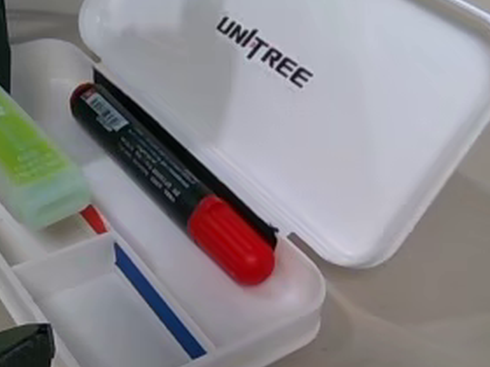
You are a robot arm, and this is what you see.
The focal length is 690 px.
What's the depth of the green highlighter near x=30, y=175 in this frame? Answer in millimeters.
214 millimeters
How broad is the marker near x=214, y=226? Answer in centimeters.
1.6 centimeters
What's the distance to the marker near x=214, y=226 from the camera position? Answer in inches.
9.2 inches
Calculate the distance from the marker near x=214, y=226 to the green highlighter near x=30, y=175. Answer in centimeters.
6.2 centimeters
